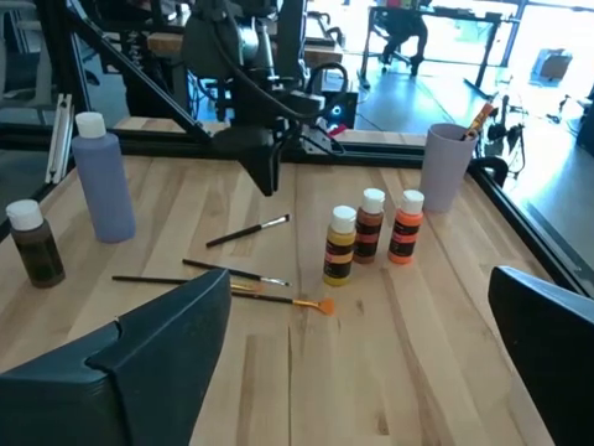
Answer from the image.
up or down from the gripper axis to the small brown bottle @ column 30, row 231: Down
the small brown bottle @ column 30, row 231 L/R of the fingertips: Left
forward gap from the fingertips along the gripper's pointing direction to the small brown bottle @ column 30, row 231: 28.2 centimetres
